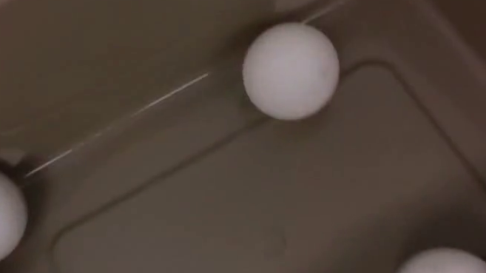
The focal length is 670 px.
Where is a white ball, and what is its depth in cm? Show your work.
Location: (291, 63)
Edges: (291, 23), (291, 119)
Apparent size = 119 - 23 = 96 px
Actual size ~ 4.0 cm
Depth = focal length * actual size / apparent size = 670 * 4.0 / 96 = 27.9 cm
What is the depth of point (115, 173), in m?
0.295
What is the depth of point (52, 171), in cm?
29.7
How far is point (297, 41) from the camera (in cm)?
27.6
